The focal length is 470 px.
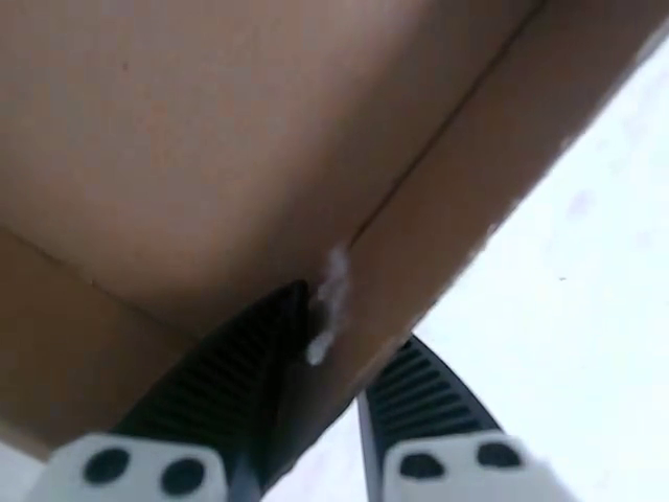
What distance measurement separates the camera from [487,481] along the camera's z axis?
0.07 meters

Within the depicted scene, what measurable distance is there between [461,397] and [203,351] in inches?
2.17

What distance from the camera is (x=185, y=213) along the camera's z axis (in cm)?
13.4

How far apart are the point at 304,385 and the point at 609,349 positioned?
0.328 ft

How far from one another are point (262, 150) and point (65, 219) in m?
0.06

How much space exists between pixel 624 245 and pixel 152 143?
139 millimetres

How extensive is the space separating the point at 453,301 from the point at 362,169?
0.05 metres

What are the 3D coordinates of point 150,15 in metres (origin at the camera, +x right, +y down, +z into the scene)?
(-0.050, -0.060, 0.121)

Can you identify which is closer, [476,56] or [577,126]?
[577,126]

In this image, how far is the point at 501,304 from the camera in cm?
14.4

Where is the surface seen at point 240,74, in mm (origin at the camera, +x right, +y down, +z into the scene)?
(-28, -48, 128)

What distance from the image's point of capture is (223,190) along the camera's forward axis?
0.13 m

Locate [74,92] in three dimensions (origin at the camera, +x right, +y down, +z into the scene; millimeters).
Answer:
(-70, -41, 123)

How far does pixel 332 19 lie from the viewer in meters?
0.13

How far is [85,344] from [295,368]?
0.177 ft

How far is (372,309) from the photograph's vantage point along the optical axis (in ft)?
0.36

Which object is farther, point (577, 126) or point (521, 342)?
point (521, 342)

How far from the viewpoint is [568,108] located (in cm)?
8.8

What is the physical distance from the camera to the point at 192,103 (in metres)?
0.13

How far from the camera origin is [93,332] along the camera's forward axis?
126 mm
